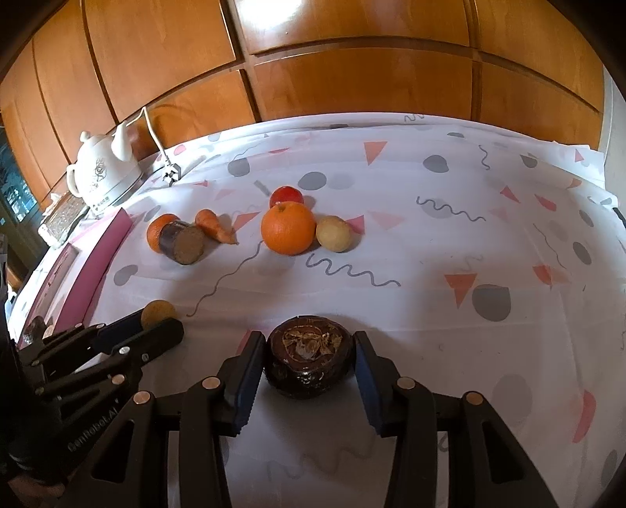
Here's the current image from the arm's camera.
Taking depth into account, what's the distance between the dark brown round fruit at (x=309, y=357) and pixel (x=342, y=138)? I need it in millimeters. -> 303 millimeters
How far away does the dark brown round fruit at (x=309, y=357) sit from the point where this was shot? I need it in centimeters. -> 10.2 centimeters
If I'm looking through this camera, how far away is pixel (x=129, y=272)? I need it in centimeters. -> 19.4 centimeters
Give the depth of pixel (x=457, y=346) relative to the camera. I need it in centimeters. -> 10.8 centimeters
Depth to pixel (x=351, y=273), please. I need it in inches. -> 6.1 inches
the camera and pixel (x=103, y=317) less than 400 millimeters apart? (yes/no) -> Yes
